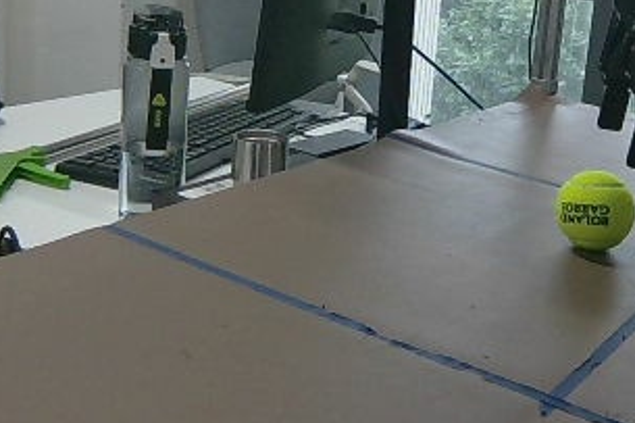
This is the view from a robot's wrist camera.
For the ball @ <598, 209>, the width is 6 centimetres.
